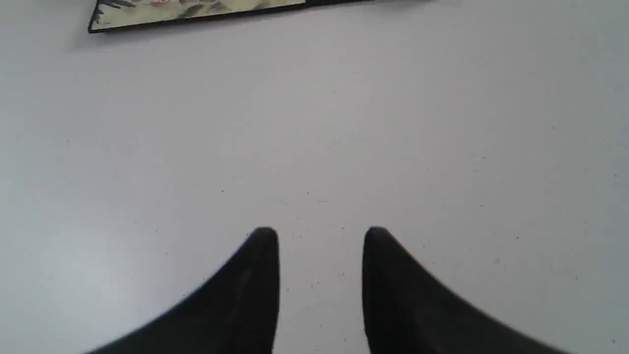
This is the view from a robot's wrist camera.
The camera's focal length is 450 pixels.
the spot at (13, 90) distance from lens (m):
0.406
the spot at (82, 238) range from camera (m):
0.340
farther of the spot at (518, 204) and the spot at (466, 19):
spot at (466, 19)
